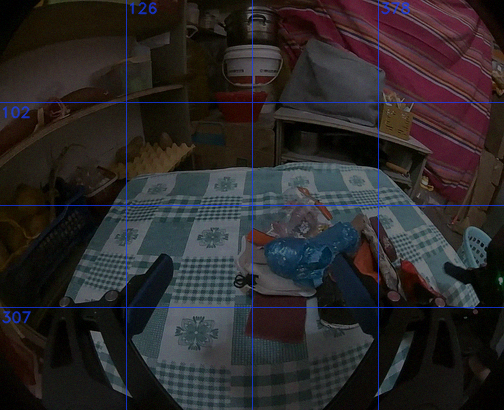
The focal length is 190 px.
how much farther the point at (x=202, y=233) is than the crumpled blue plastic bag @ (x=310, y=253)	12.2 centimeters
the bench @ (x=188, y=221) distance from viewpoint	32.0 centimeters
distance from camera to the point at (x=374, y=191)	39.8 centimeters
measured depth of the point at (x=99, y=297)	18.2 centimeters
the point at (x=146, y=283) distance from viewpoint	7.5 centimeters
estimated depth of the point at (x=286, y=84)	90.4 centimeters
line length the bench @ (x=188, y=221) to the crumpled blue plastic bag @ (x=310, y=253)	22.0 centimeters
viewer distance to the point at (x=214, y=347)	15.7 centimeters
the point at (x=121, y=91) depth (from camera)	42.5 centimeters
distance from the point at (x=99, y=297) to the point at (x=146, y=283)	21.6 centimeters
